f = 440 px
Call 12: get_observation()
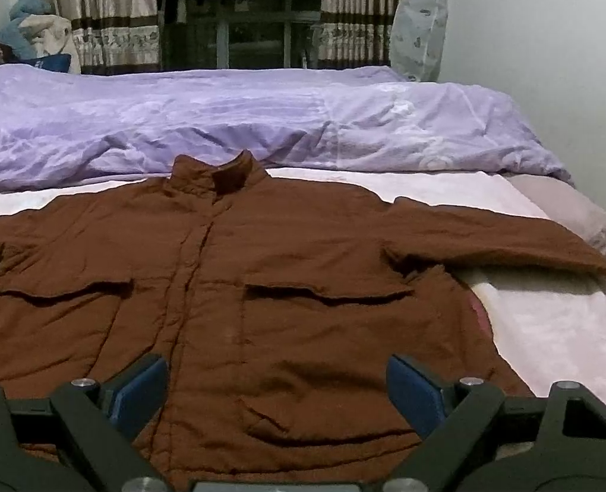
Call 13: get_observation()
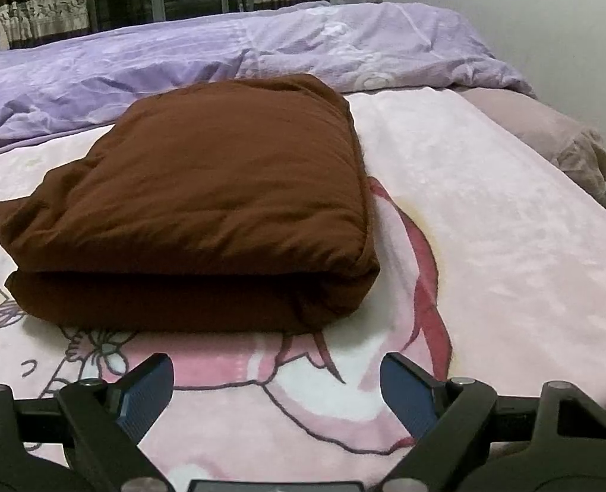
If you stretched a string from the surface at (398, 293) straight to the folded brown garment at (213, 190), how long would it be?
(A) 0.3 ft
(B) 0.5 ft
(B)
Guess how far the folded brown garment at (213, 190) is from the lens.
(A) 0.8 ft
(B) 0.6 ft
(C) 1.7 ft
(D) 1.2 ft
(A)
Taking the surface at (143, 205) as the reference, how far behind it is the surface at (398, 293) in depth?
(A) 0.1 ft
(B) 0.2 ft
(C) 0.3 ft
(B)
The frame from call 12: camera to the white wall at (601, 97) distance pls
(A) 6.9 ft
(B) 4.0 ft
(B)
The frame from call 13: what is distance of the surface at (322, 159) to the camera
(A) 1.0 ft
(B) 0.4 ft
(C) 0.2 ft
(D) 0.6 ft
(A)
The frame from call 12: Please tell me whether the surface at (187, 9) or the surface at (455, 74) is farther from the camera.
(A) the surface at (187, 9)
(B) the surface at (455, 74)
(A)
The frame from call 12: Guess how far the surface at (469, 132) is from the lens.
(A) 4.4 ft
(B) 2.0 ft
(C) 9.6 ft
(B)
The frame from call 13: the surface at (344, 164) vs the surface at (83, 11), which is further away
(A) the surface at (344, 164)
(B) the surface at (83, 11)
(B)
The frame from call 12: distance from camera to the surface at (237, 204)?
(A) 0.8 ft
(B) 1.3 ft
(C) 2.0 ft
(B)
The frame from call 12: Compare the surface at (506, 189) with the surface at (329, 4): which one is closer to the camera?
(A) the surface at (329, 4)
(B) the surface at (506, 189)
(B)
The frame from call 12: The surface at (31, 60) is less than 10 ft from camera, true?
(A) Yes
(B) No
(A)
